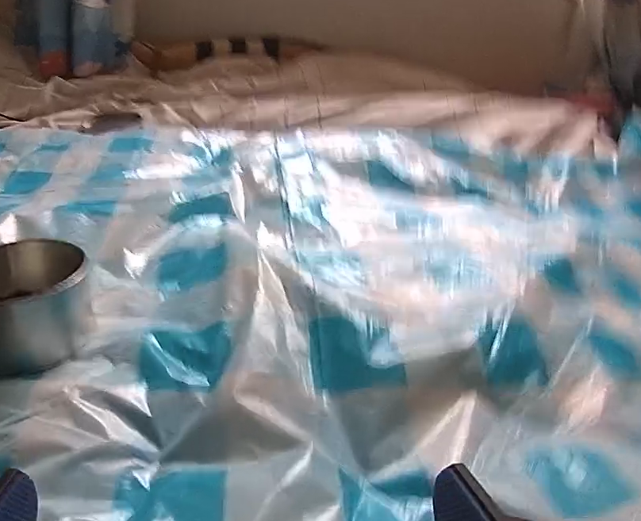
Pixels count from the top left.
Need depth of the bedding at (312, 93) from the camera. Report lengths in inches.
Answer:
35.9 inches
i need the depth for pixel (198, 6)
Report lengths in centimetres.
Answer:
101.1 centimetres
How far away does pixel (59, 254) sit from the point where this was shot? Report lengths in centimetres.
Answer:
30.6 centimetres
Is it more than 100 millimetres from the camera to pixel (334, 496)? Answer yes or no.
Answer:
Yes
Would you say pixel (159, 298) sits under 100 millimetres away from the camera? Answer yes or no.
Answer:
No
